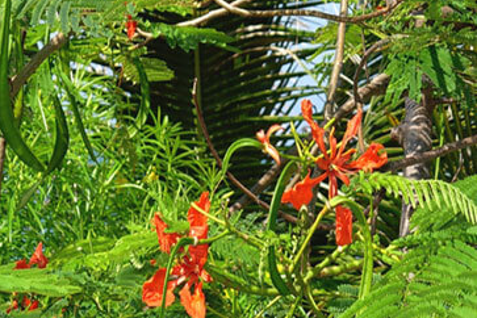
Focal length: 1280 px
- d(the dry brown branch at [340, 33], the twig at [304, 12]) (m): 0.4
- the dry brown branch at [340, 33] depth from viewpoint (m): 1.8
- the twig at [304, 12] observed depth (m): 1.4
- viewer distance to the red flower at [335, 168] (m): 1.2
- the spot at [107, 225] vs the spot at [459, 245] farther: spot at [107, 225]
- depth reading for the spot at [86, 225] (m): 2.3
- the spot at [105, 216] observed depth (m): 2.4
